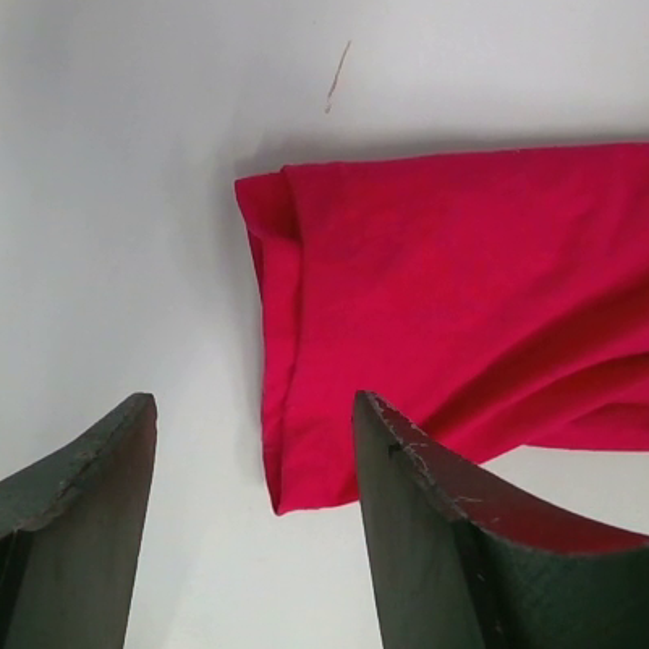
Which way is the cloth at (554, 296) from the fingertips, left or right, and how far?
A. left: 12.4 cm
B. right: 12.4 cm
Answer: B.
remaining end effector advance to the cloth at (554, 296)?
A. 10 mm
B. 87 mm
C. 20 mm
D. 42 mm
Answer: B.
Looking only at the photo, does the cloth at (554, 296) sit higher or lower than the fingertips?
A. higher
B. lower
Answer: A.
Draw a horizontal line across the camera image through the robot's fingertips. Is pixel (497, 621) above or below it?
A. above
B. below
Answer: B.
